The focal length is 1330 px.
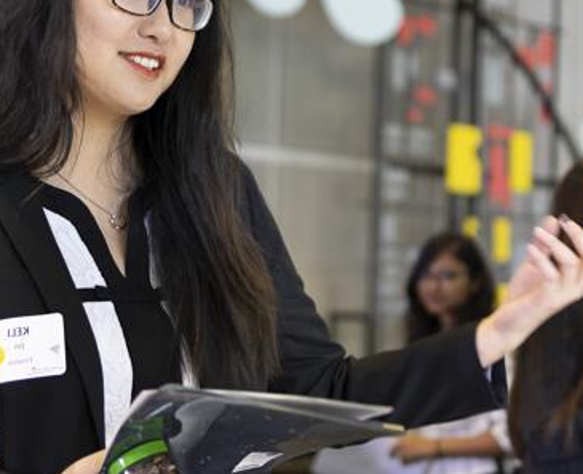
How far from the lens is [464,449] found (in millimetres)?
4298

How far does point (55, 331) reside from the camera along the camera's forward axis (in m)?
1.54

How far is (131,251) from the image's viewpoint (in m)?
1.70

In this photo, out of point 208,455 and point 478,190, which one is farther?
point 478,190

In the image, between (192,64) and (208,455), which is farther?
(192,64)

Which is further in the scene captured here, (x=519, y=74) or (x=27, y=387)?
(x=519, y=74)

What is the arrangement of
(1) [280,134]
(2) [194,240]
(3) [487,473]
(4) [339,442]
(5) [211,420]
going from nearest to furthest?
1. (5) [211,420]
2. (4) [339,442]
3. (2) [194,240]
4. (3) [487,473]
5. (1) [280,134]

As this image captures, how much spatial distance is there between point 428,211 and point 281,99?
1.12 m

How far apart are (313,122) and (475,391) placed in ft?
18.6

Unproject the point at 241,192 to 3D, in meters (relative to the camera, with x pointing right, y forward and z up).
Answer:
(-0.07, 1.87, 0.06)

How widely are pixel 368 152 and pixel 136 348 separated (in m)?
5.97

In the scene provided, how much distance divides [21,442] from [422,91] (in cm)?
631

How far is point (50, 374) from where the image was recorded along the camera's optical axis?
1.53 metres

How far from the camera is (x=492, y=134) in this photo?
790 centimetres

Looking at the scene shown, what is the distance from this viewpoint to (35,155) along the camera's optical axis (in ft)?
5.45

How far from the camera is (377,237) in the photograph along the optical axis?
7.48 m

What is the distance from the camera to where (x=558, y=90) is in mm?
8296

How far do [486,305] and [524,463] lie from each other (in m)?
1.68

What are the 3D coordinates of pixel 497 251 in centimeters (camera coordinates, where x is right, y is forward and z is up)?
(122, 786, -9)

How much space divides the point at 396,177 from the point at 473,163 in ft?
1.68

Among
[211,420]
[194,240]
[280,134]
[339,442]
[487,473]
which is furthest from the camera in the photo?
[280,134]

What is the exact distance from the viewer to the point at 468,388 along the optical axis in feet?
5.60

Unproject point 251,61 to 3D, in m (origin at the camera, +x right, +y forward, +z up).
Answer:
(-0.21, 7.10, 0.93)
